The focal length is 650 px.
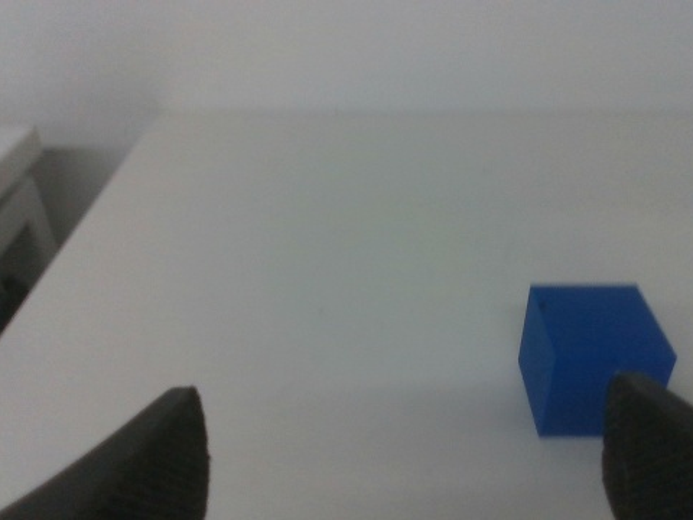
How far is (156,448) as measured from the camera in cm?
9.9

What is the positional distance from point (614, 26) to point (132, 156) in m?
0.427

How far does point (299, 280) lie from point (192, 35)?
0.987 ft

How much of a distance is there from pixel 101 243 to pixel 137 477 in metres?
0.378

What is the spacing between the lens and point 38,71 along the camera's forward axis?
0.613m

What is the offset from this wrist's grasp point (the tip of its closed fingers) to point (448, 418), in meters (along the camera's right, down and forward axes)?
(0.036, 0.043, 0.184)

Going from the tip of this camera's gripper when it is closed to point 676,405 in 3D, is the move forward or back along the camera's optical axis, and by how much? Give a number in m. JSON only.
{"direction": "back", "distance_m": 0.021}

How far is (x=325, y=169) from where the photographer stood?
1.722ft

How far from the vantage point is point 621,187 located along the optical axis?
48.3 centimetres

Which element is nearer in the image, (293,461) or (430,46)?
(293,461)

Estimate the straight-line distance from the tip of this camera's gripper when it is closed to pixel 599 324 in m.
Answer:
0.186

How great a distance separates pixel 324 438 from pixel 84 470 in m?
0.215

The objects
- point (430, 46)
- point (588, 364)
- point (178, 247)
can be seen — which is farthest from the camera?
point (430, 46)

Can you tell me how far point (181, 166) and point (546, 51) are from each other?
13.08 inches

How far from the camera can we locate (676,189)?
476mm

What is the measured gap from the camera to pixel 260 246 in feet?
1.419

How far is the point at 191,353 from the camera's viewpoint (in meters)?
0.350

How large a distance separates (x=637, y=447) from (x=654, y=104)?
578 mm

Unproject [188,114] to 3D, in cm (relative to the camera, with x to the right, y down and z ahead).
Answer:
(-14.9, -13.7, 63.1)

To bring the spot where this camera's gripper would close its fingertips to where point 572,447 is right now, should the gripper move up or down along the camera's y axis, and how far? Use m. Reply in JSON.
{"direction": "down", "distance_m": 0.052}

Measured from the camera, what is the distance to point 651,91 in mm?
590

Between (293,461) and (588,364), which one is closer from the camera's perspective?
(588,364)

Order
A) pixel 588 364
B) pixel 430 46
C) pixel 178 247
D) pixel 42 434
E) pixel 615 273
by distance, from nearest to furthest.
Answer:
1. pixel 588 364
2. pixel 42 434
3. pixel 615 273
4. pixel 178 247
5. pixel 430 46

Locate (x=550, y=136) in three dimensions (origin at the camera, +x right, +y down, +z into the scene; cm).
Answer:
(17.9, -10.8, 56.5)

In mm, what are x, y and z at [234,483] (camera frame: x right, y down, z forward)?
(-47, 94, 281)

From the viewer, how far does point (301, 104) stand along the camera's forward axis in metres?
0.616

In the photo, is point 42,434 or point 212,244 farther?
point 212,244
